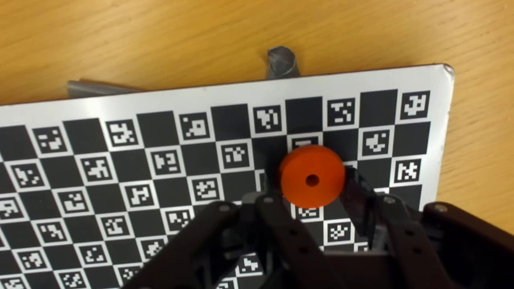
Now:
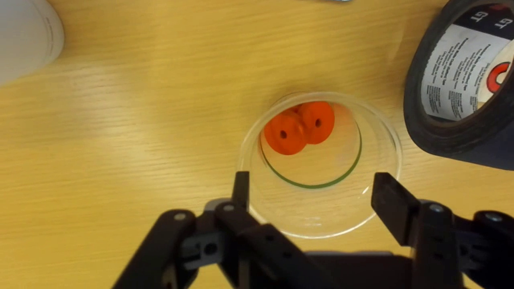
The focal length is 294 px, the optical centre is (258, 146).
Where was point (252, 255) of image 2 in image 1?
on the gripper
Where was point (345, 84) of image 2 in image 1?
out of view
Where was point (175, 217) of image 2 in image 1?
on the gripper
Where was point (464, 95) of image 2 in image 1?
out of view
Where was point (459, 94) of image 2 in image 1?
out of view
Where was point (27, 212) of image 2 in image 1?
out of view
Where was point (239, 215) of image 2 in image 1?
on the gripper
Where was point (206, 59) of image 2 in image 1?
out of view
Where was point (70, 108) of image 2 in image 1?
out of view
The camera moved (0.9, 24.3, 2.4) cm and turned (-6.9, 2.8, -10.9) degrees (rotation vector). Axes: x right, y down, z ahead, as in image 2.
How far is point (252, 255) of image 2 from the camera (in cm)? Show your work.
In image 1: it moves with the camera, so can't triangulate
Depth ≈ 9.1 cm
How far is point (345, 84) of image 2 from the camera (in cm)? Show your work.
In image 1: out of view, so can't triangulate
Depth ≈ 25.7 cm
